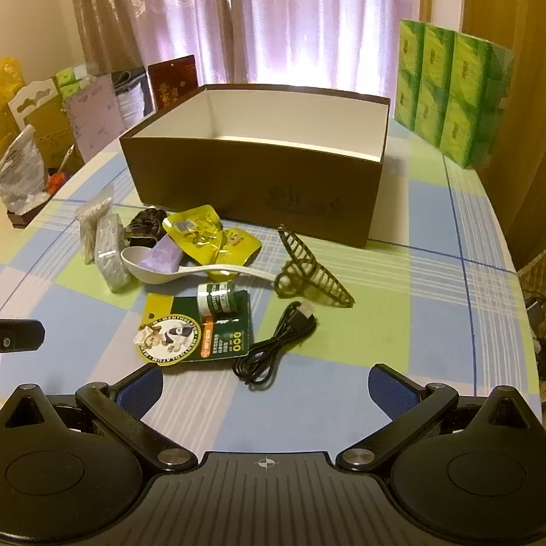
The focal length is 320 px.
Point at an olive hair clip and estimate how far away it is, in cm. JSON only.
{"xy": [308, 276], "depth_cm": 33.3}
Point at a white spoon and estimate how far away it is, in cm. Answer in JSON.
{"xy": [182, 271], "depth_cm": 32.9}
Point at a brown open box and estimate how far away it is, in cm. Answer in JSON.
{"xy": [249, 177], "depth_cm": 34.1}
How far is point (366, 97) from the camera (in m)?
0.417
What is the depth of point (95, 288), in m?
0.348
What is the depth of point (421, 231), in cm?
37.9
